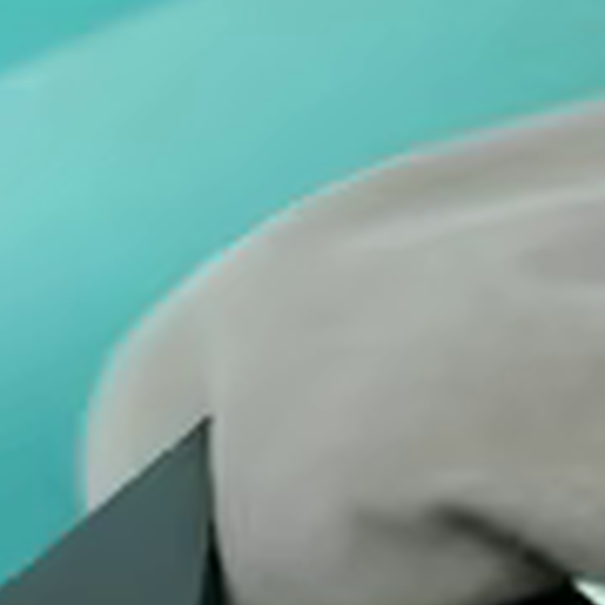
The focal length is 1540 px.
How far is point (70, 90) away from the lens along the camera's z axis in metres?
0.64

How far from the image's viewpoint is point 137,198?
606 millimetres

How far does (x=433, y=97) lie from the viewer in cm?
57.1

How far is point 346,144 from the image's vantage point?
0.58 m

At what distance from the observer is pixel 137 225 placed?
1.974 feet

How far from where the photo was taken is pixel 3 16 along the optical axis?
0.66 m

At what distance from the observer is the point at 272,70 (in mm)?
602

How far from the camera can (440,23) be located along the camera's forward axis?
58.0cm

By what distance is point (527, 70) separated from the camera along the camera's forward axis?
0.56 meters
